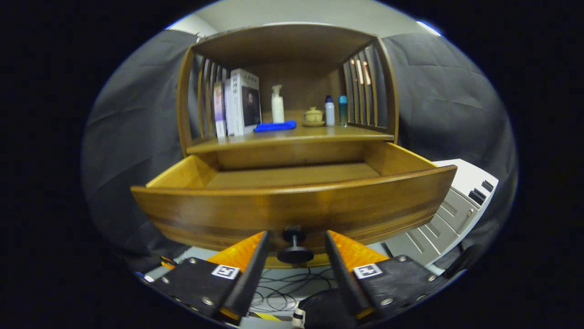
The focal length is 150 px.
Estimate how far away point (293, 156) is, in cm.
46.9
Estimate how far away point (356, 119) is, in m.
0.53
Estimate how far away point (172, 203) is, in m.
0.13
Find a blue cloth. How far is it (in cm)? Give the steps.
Pixel: (275, 126)
Opposite edges: (254, 128), (296, 124)
Size in pixels = √((296 − 254)² + (128 − 124)²) = 42 px
Real size ≈ 14.4 cm
Depth = focal length × real size / size in pixels = 150 × 14.4 / 42 = 51.4 cm
